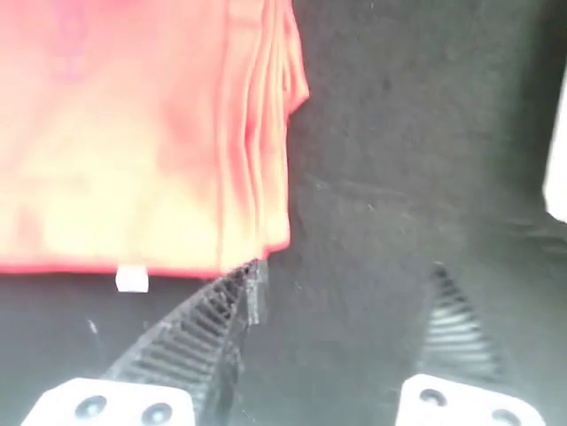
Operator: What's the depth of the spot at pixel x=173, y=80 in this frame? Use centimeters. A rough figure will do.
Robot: 20 cm
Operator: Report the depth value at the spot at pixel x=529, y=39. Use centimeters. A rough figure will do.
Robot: 20 cm
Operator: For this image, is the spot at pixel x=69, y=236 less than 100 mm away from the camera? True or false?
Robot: false
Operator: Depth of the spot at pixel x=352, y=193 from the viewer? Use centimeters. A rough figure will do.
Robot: 21 cm
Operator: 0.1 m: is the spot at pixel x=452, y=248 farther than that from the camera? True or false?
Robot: true
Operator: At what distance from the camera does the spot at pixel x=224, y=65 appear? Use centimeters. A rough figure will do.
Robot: 19 cm
